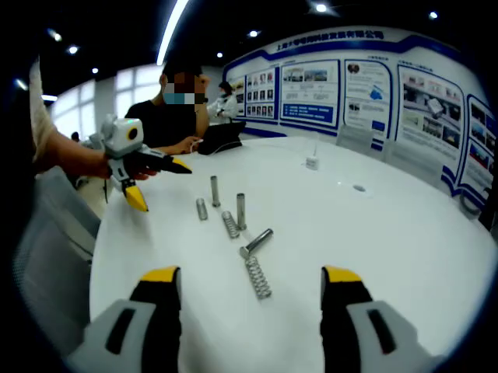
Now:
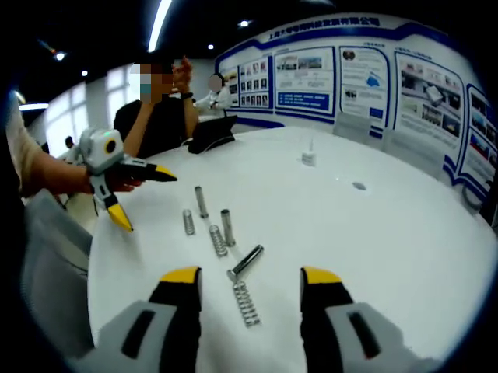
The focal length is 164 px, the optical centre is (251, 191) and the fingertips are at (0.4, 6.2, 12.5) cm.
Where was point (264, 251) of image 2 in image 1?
[273, 234]
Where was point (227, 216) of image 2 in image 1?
[242, 200]
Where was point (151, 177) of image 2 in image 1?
[166, 168]
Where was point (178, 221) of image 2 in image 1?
[191, 208]
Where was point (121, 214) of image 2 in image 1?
[138, 195]
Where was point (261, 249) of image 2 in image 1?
[271, 231]
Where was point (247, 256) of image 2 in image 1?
[258, 236]
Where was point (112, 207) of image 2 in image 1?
[129, 188]
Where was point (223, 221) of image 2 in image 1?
[238, 204]
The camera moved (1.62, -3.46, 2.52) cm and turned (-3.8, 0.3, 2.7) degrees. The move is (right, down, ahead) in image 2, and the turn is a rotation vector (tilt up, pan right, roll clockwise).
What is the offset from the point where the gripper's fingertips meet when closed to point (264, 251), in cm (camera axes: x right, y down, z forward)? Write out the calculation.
Match in image 1: (273, 234)
Lens distortion: small
Corrected for the turn = (273, 234) rotated by (3.8, -0.3, -2.7) degrees = (274, 221)
Parallax in y = 221 - 251 = -30 px
Pixels from centre = 221 - 191 = 30 px
Depth = (focal length × move down - pixels from centre × move ahead) / parallax = (164 × (-3.46) - 30 × 2.52) / (-30) = (-567.44 - 75.6) / (-30) = -643.04 / (-30) = 21.4 cm
Right of the camera ≈ 1.7 cm
Down from the camera ≈ 8.1 cm
From the fingertips = (right, down, depth) - fingertips = (1.7, 8.1, 21.4) - (0.4, 6.2, 12.5) = (1.3, 1.9, 8.9) cm
Between the fingers? no
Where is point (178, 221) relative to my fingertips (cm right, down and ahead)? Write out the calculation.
Match in image 1: (191, 208)
Lens distortion: too large to triangulate
Depth by eye ≈ 26.4 cm
Right of the camera ≈ -12.8 cm
Down from the camera ≈ 5.3 cm
From the fingertips = (right, down, depth) - fingertips = (-12.8, 5.3, 26.4) - (0.4, 6.2, 12.5) = (-13.2, -0.9, 13.9) cm
Between the fingers? no
